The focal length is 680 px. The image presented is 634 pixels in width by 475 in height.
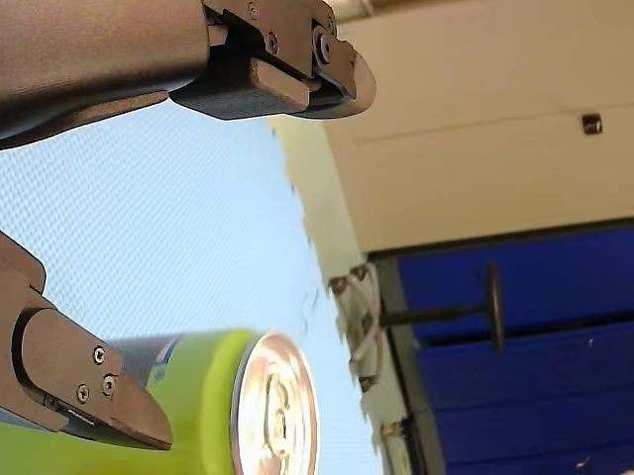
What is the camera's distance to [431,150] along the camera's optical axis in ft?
8.04

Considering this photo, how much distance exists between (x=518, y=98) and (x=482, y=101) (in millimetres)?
141

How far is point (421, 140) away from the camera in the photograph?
8.001 feet

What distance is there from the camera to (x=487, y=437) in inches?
127.00

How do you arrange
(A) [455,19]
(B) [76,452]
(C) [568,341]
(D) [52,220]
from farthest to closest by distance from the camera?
1. (C) [568,341]
2. (A) [455,19]
3. (D) [52,220]
4. (B) [76,452]

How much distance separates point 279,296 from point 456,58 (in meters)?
1.95

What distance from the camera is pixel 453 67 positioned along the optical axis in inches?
88.16

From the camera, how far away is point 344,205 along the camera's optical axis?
2.68 meters

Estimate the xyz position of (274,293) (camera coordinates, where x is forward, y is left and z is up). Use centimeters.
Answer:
(55.5, -0.3, -1.8)

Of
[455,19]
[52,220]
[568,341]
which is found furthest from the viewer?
[568,341]

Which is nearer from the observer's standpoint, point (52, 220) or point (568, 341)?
point (52, 220)

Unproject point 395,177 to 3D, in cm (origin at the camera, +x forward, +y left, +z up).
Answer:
(256.1, -48.6, 36.7)

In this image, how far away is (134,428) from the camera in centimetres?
13.2

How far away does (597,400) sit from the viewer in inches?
113.01

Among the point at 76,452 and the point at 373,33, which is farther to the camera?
the point at 373,33

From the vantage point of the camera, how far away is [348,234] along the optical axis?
2679 millimetres

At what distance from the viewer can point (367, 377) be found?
2525 millimetres

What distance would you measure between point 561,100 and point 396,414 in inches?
64.60

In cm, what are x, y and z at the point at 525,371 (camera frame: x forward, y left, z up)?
(289.3, -119.0, -46.8)

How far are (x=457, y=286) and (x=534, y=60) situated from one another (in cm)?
104.8

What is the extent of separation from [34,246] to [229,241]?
0.681 feet

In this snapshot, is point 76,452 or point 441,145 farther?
point 441,145

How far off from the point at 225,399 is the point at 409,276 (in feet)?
8.82
